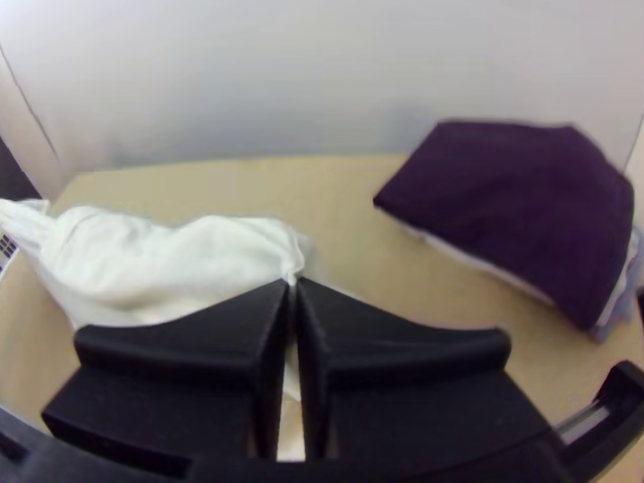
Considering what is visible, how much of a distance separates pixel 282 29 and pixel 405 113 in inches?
11.12

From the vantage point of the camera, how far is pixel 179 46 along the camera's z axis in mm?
488

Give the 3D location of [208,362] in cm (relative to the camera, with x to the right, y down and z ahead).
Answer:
(-1.5, 1.7, 3.7)

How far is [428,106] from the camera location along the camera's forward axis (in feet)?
1.718

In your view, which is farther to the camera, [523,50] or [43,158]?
[43,158]

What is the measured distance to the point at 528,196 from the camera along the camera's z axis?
24.7cm

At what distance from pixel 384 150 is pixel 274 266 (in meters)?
0.557

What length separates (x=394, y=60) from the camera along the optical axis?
46.4cm

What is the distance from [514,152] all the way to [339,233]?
0.786 ft

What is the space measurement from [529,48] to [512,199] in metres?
0.373

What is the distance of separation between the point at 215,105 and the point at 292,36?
245 mm

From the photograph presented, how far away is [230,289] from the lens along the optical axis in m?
0.124

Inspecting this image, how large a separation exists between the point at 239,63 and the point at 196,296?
1.799ft

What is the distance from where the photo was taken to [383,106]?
0.543 meters

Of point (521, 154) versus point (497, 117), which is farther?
point (497, 117)

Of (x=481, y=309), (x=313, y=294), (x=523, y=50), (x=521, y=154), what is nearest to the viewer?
(x=313, y=294)

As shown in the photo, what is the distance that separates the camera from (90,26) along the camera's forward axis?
1.436 ft

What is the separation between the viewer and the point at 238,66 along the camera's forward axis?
20.43 inches

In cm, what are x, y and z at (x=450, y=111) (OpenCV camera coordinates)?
(25.4, -24.3, 52.0)

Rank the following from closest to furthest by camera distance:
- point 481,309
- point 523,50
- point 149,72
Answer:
point 481,309 → point 523,50 → point 149,72

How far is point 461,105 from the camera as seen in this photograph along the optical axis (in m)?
0.504

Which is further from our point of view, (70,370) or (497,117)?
(497,117)

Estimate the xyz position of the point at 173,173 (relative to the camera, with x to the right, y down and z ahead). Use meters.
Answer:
(-0.303, -0.134, 0.567)
